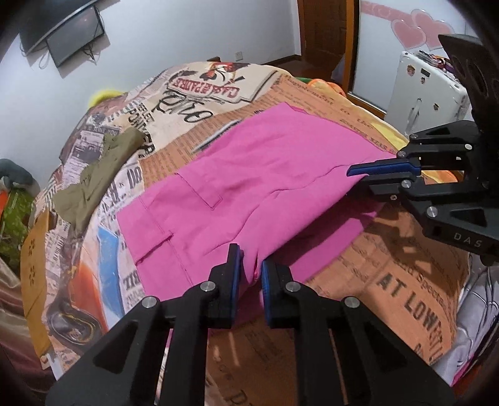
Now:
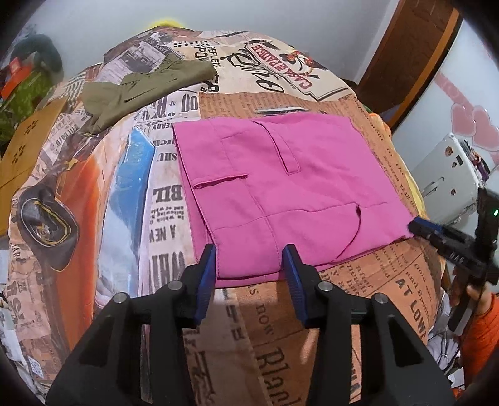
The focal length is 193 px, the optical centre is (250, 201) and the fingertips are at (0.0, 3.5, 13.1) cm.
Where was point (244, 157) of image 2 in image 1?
[171, 215]
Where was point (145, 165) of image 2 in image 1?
[114, 258]
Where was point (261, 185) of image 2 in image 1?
[187, 238]
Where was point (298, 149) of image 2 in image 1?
[213, 178]
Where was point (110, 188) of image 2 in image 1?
[100, 287]
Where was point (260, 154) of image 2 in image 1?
[184, 203]
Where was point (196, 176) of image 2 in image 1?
[136, 255]
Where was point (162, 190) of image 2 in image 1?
[128, 278]
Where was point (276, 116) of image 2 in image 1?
[210, 147]
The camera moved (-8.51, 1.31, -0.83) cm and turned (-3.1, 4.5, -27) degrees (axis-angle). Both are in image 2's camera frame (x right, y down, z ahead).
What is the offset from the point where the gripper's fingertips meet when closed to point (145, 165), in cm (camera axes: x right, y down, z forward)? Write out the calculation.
In image 1: (114, 258)
Lens distortion: too large to triangulate
Depth by eye: about 18.8 cm
Right of the camera: about -11.6 cm
Down from the camera: about -4.0 cm
Offset = (right, down, depth) - fingertips = (-11.6, -4.0, 18.8) - (0.0, 3.5, 13.1) = (-11.6, -7.5, 5.7) cm
Between the fingers? no
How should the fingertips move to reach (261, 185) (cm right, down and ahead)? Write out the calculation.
In image 1: (187, 238)
Lens distortion: small
Corrected for the turn = (187, 238) rotated by (3.1, -4.5, 27) degrees = (163, 192)
Shift in x = 163 - 261 = -98 px
Pixels from centre = 163 - 250 = -87 px
Depth = (focal length * move right - pixels from centre * move ahead) / shift = (193 * (-8.51) - (-87) * (-0.83)) / (-98) = (-1642.43 - 72.21) / (-98) = -1714.64 / (-98) = 17.5 cm
Right of the camera = (x - centre x) * depth / focal length = (261 - 250) * 17.5 / 193 = 1.0 cm
Down from the camera = (y - centre y) * depth / focal length = (185 - 201) * 17.5 / 193 = -1.5 cm
Offset = (right, down, depth) - fingertips = (1.0, -1.5, 17.5) - (0.0, 3.5, 13.1) = (1.0, -5.0, 4.4) cm
Between the fingers? no
